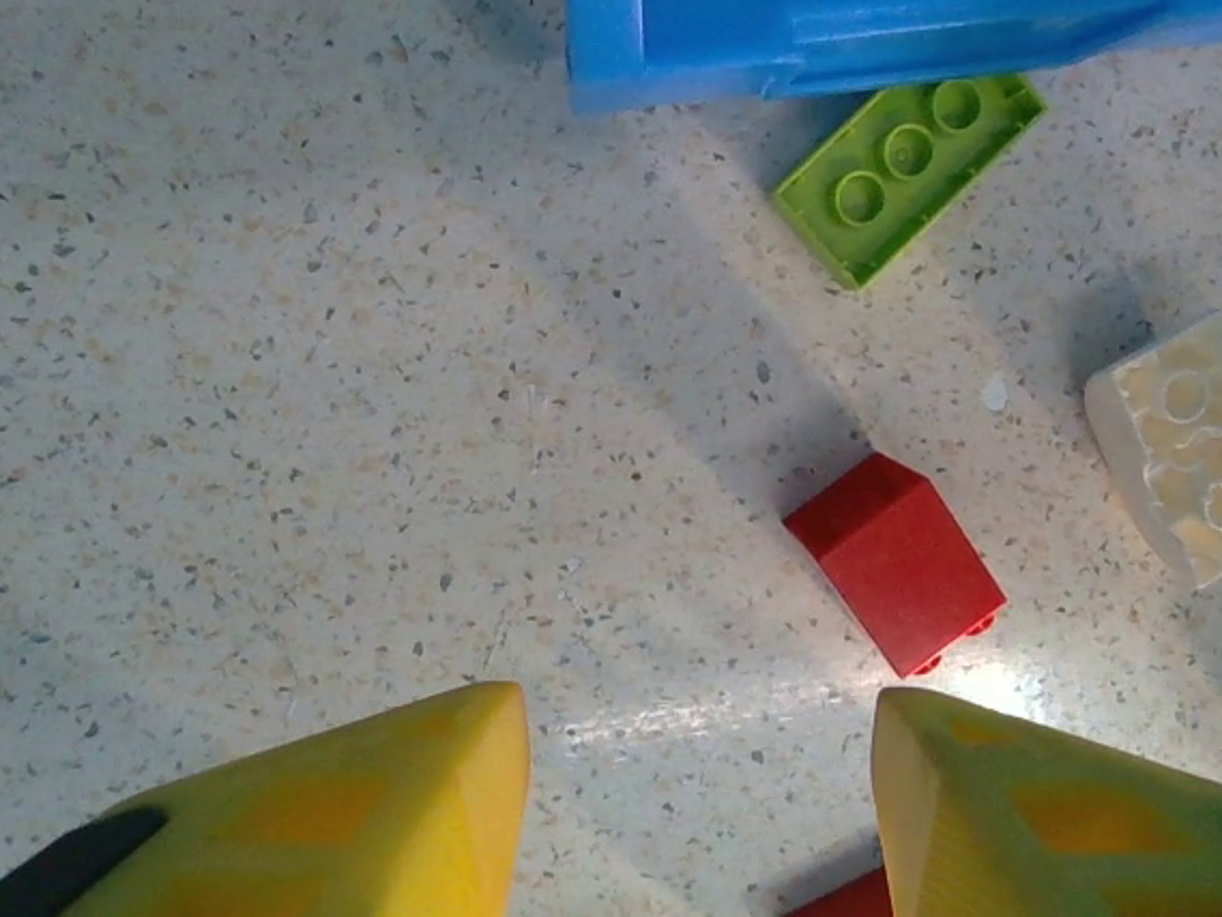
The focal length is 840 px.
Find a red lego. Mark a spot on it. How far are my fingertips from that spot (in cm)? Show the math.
Where the fingertips would meet: at (698, 731), depth ~ 9.3 cm
Red lego: at (881, 531), depth ~ 19.0 cm
Ahead = object depth - fingertip depth = 19.0 - 9.3 = 9.7 cm
Right of the fingertips ~ 4.3 cm
Down from the fingertips ~ -1.0 cm
Total distance = sqrt(ahead**2 + right**2 + down**2) = sqrt(9.7**2 + 4.3**2 + (-1.0)**2) = 10.7 cm
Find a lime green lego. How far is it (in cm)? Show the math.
Position in the image: (913, 147)
Edges: (862, 108), (952, 200)
Apparent size = sqrt((952 - 862)**2 + (200 - 108)**2) = 129 px
Real size ~ 3.1 cm
Depth = focal length * real size / apparent size = 840 * 3.1 / 129 = 20.2 cm
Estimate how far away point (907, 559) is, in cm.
19.2
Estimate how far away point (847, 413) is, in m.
0.216
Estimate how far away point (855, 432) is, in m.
0.218
